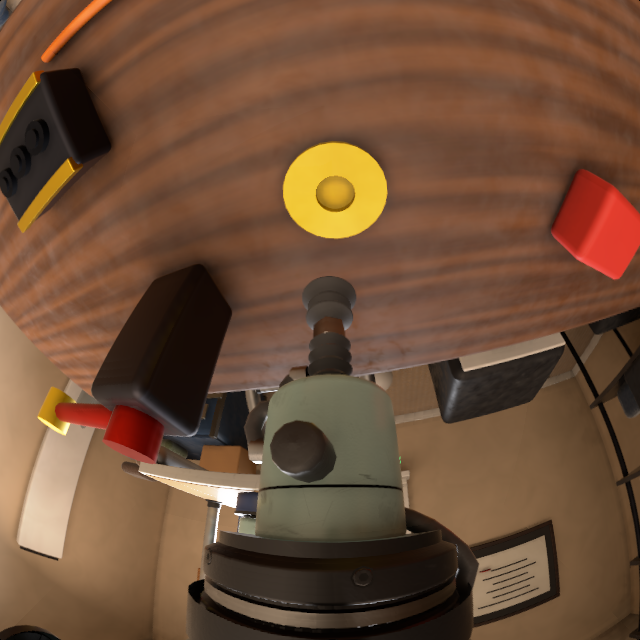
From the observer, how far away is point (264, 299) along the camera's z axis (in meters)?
0.337

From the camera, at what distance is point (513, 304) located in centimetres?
33.3

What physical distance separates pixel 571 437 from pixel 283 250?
283.5 centimetres

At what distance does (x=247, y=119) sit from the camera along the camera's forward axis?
18.8 centimetres

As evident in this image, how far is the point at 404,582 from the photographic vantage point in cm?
2.8

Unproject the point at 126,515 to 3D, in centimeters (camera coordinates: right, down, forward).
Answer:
(-179.1, 180.9, 159.8)

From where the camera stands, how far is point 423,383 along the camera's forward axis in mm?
1921

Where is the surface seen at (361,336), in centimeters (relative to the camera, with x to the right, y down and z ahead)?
(5.9, 2.3, 38.4)

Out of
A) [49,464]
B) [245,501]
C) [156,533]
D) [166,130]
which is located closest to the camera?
[166,130]

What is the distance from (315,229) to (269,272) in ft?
0.270

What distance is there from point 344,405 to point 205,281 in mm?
269

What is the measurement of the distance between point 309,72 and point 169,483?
0.694m

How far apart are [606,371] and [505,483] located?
4.348 ft

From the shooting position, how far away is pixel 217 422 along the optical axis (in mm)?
1371

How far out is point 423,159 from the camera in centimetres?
21.1

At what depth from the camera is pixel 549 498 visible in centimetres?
128.9

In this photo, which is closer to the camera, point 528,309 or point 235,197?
point 235,197

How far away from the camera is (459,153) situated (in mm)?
202

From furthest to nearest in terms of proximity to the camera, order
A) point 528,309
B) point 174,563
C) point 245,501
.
point 174,563
point 245,501
point 528,309

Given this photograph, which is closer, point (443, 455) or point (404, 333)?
point (404, 333)

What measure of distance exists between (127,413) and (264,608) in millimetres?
220

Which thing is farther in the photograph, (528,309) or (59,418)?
(528,309)

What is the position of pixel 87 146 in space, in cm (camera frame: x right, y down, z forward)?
(-21.7, -16.2, 15.0)
